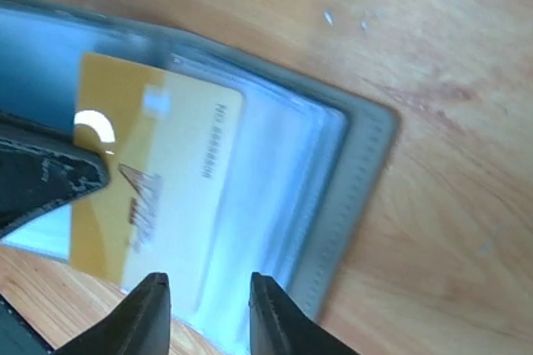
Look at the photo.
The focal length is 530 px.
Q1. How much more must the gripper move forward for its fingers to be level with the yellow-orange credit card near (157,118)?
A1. 2.1 inches

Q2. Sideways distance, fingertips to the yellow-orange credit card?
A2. left by 0.4 inches

